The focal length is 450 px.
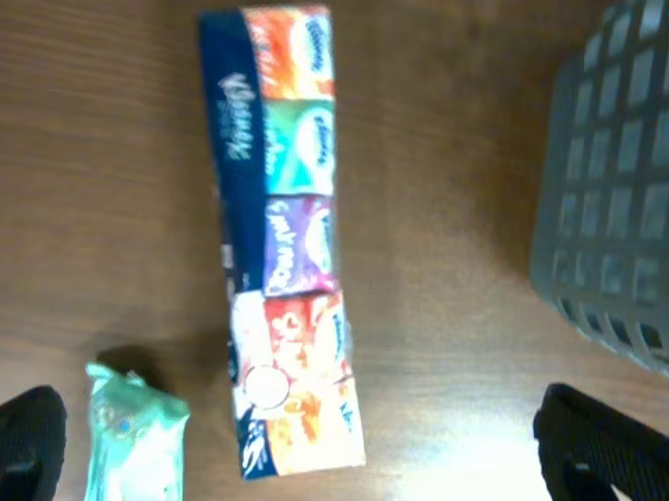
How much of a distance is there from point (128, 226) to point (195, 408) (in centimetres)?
13.1

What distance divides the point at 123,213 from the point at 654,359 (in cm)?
31.1

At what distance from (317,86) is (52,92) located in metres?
0.17

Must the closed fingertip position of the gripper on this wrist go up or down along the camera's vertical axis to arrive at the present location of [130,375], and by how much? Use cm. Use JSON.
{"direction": "down", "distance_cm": 4.3}

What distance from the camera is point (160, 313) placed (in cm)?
29.6

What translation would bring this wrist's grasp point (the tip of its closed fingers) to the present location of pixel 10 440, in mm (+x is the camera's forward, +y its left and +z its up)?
(-24, 48, 3)

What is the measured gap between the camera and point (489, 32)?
1.083 feet

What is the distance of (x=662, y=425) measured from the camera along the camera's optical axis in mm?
373

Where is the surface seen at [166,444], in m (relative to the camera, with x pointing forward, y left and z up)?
(0.260, 0.099, -0.114)

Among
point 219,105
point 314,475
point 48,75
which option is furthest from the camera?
point 314,475

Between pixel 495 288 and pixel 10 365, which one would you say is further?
pixel 495 288

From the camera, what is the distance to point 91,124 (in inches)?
11.12

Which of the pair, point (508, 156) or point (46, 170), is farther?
point (508, 156)

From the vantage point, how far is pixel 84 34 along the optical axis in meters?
0.28

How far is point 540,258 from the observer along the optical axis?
12.89 inches

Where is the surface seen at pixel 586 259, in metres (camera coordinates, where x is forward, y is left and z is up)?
(0.271, -0.148, -0.005)

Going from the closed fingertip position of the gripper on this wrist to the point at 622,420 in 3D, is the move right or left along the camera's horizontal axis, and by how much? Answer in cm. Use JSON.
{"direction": "right", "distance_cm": 5.3}

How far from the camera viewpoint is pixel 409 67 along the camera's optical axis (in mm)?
320

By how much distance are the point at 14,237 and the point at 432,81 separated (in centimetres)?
29.8

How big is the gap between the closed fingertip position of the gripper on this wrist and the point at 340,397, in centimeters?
17.4

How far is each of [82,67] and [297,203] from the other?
170 millimetres

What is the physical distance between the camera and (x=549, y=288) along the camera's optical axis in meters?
0.32

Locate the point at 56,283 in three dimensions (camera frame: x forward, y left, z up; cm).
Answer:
(28.3, 17.9, -2.1)

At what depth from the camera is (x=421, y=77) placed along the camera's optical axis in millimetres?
322

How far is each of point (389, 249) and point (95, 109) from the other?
0.22 metres

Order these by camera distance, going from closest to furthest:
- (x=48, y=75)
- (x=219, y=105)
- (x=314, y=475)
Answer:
(x=219, y=105) → (x=48, y=75) → (x=314, y=475)

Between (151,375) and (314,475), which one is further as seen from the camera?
(314,475)
